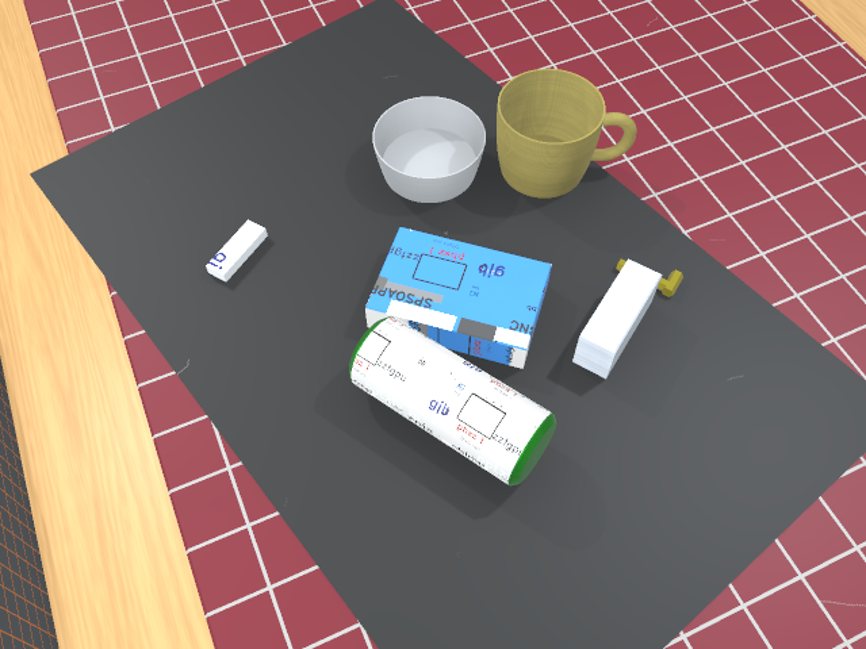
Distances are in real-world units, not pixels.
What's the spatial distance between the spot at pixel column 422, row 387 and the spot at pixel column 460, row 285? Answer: 0.100 metres
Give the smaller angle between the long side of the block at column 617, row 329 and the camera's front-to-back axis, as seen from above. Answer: 33 degrees
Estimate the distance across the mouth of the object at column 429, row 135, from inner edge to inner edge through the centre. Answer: 0.088 metres
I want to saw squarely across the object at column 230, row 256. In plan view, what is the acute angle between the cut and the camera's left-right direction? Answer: 31 degrees
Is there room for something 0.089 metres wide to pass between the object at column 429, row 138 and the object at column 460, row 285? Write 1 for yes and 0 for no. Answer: 0
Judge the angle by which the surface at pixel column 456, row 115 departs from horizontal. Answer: 81 degrees
